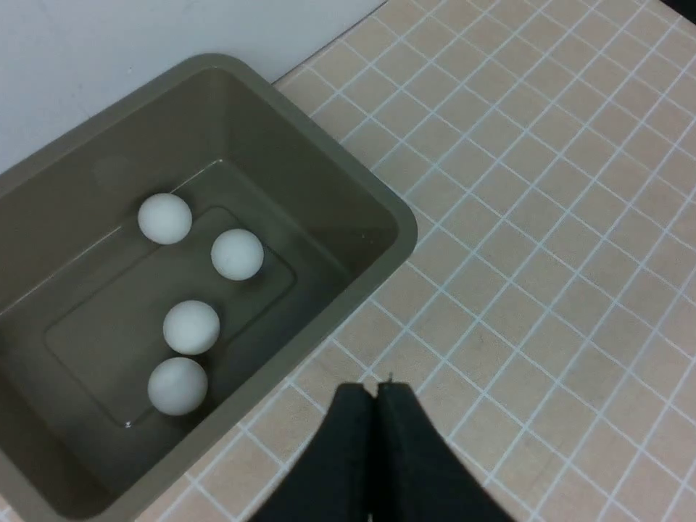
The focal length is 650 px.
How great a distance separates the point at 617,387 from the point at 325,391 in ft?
0.794

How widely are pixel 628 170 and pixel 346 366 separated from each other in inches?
14.11

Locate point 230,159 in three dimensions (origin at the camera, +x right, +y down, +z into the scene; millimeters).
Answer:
(-99, -86, 555)

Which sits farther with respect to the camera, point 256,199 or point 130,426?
point 256,199

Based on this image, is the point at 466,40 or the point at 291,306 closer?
the point at 291,306

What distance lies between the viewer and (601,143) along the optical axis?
66.3 centimetres

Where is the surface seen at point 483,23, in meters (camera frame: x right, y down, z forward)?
(0.149, -0.261, 0.722)

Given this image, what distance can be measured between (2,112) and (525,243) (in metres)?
0.421

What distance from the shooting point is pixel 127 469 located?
1.459 ft

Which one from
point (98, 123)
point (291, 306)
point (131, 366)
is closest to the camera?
point (98, 123)

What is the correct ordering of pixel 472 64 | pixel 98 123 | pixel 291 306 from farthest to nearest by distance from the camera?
1. pixel 472 64
2. pixel 291 306
3. pixel 98 123

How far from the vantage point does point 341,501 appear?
7.7 centimetres

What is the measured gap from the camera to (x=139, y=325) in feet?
1.618

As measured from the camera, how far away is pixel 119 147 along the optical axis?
461 millimetres

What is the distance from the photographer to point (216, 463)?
1.516 ft

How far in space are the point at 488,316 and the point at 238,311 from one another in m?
0.207

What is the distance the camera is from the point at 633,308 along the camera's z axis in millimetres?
575

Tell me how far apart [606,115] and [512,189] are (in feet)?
0.510

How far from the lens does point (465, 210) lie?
0.599 metres

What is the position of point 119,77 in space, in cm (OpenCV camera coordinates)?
(-15.0, -12.0, 43.6)

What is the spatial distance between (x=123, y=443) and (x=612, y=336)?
0.400 meters

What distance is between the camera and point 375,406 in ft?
0.344

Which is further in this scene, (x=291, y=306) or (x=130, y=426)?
(x=291, y=306)
